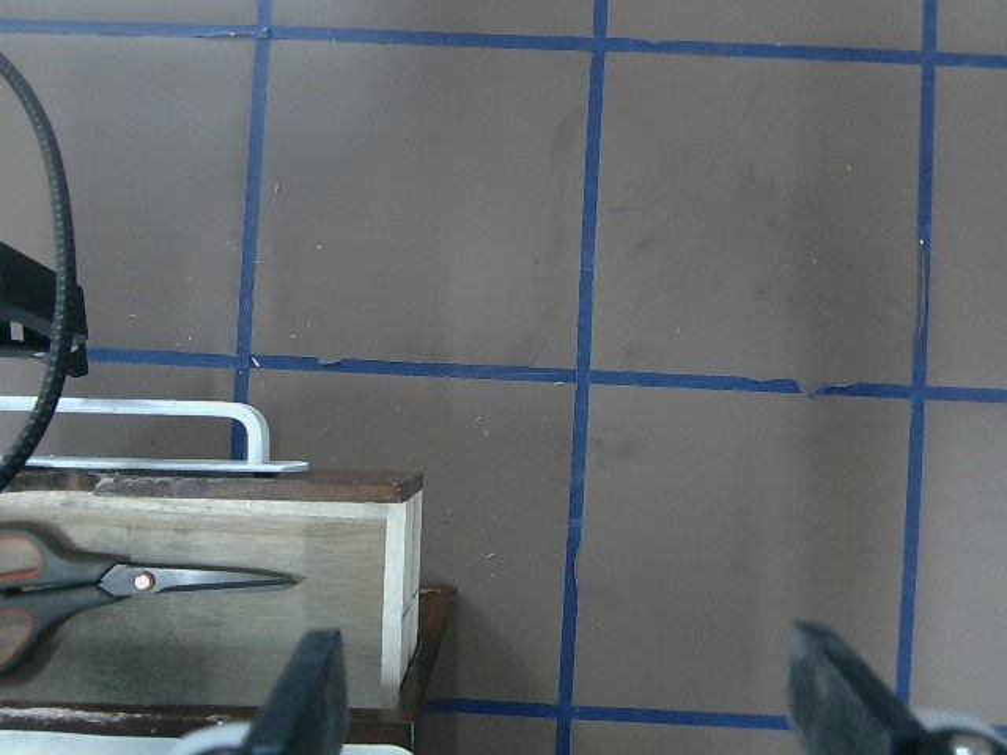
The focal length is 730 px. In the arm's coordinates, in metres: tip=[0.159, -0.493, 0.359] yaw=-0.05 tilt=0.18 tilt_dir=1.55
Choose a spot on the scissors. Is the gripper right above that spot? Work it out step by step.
Scissors: pixel (51, 581)
Going straight down, the gripper lands at: (532, 498)
Gap right in the picture ≈ -0.244 m
Gap up in the picture ≈ -0.024 m
Picture right, in the arm's axes = (cos(yaw), sin(yaw)) = (cos(-0.05), sin(-0.05)) = (0.999, -0.050)
Picture up, in the arm's axes = (-sin(yaw), cos(yaw)) = (0.050, 0.999)
Move = gap right · picture right + gap up · picture up = -0.244 · (0.999, -0.050) + (-0.024) · (0.050, 0.999) = (-0.245, -0.012) m
New position = tip + move = (0.159, -0.493) + (-0.245, -0.012) = (-0.086, -0.505) m
Distance to move = √((-0.245)² + (-0.012)²) = 0.245 m
Lined up (within 0.02 m)? 0.245 ≥ 0.02, so no
